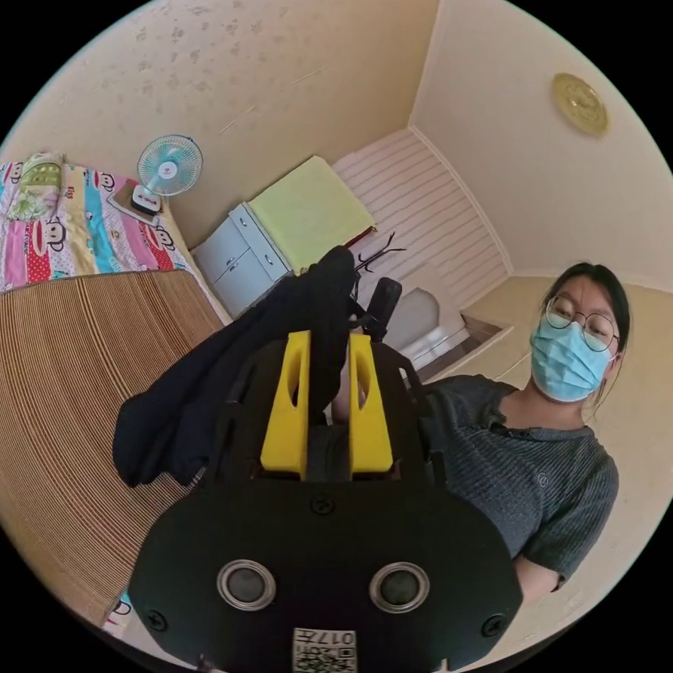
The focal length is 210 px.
Q: Could you work out the distance between pixel (361, 158) and pixel (406, 216)? Report lengths in centimeters. Just the number.
A: 129
Q: What distance separates the grey cabinet from the camera? Report lengths in centimeters. Just the number.
A: 284
Q: Guess how far pixel (250, 267) is from the lens. Report lengths in centimeters. Just the number.
A: 288
